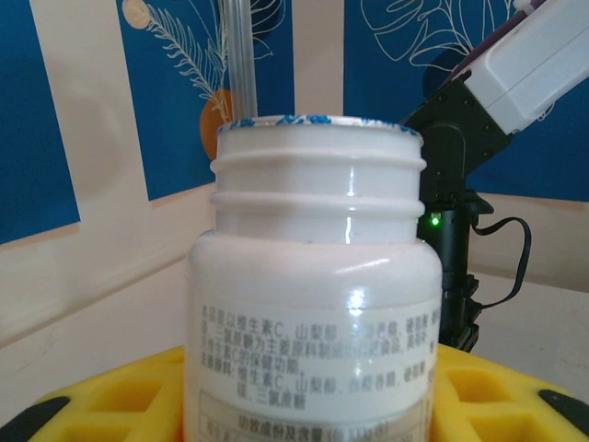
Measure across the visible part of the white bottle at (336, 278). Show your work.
True size ≈ 4.0 cm
Edges: (188, 278), (441, 278)
Apparent size = 441 - 188 = 253 px
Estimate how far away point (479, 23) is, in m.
0.56
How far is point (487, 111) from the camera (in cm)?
23.9
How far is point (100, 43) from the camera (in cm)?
54.3
